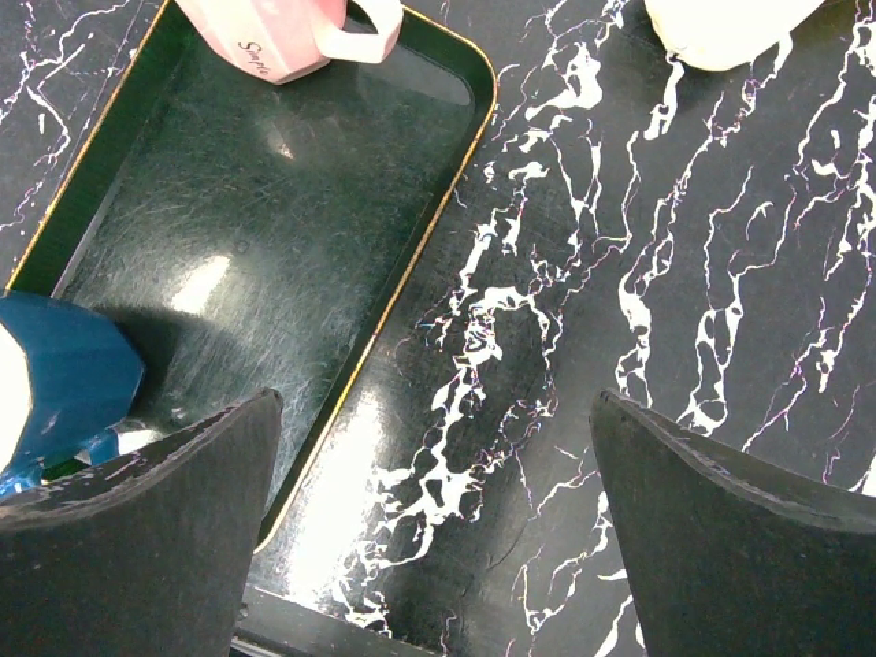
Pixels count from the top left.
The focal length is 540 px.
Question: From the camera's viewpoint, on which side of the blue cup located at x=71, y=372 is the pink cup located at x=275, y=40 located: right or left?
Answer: right

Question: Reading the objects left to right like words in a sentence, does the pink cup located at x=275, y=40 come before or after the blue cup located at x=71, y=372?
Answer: after

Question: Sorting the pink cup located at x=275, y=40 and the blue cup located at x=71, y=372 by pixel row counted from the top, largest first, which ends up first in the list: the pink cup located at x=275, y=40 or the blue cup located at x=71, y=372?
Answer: the blue cup

